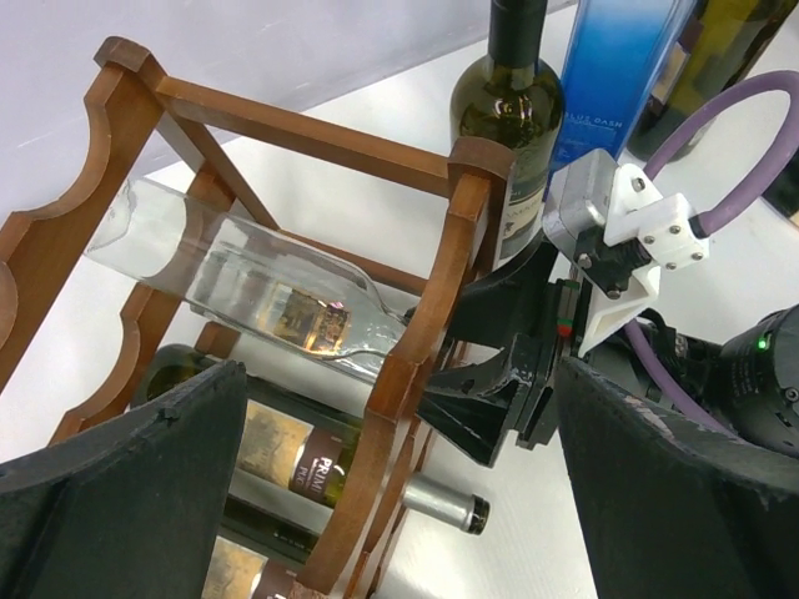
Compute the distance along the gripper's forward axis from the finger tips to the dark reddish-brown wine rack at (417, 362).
about 46 mm
